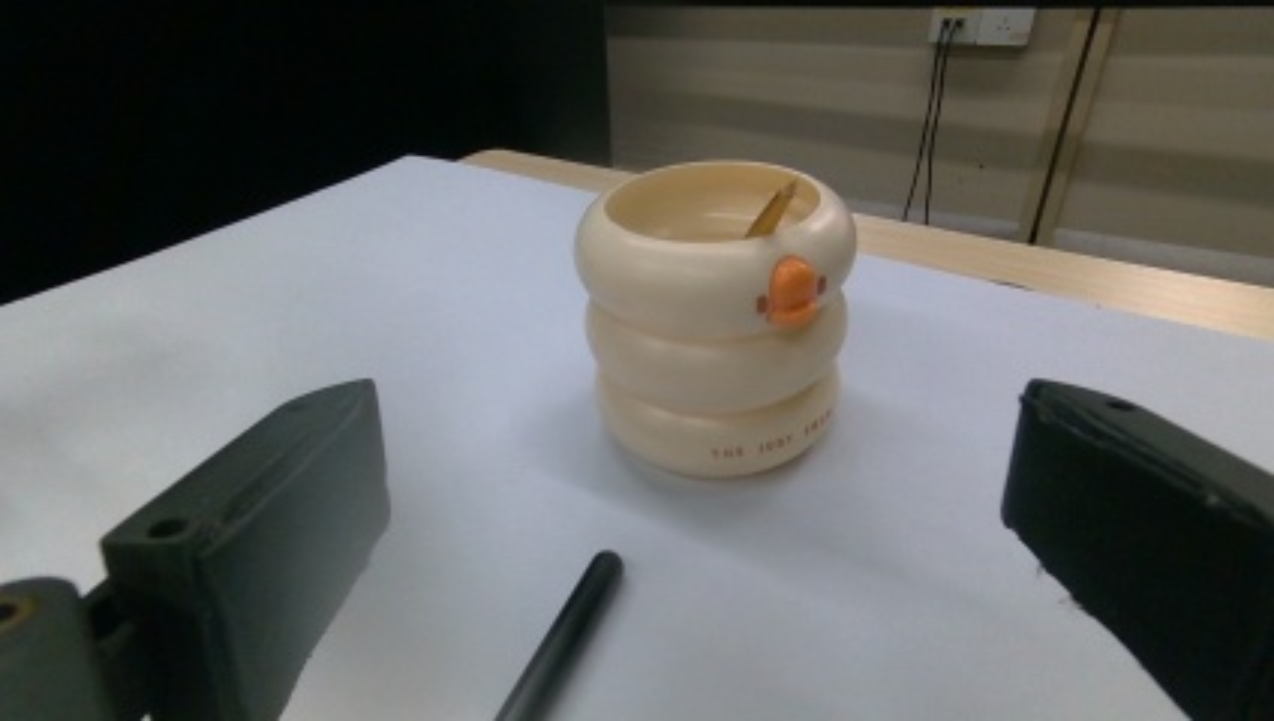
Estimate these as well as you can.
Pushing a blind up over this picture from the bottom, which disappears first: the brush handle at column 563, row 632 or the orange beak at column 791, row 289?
the brush handle

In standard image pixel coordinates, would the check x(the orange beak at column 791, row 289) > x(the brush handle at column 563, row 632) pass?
yes

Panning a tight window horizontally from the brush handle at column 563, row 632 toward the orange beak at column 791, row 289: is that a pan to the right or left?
right

